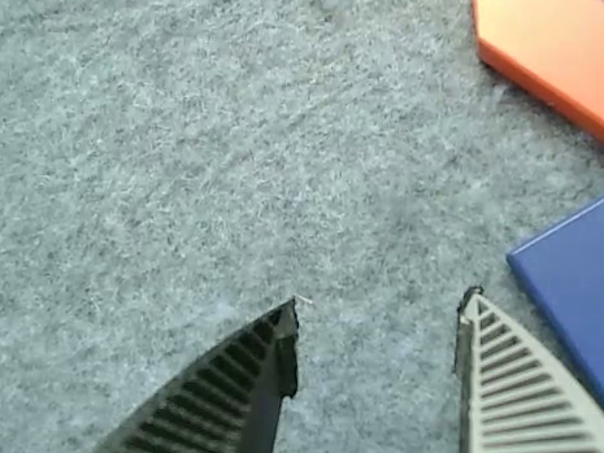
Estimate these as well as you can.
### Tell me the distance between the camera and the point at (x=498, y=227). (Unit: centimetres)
Close to 14.2cm.

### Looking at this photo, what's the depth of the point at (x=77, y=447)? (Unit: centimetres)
16.3cm, roughly.

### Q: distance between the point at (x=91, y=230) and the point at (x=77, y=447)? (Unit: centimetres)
I get 6.0cm.

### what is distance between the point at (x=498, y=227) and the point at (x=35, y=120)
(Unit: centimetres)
About 14.4cm apart.

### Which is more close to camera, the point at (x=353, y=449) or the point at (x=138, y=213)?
The point at (x=353, y=449) is the nearer one.

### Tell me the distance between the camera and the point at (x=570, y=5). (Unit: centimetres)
13.8cm or so.

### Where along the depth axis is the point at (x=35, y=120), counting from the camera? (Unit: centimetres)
It's roughly 18.9cm from the lens.

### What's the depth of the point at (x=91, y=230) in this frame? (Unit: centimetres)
Looks like 17.5cm.

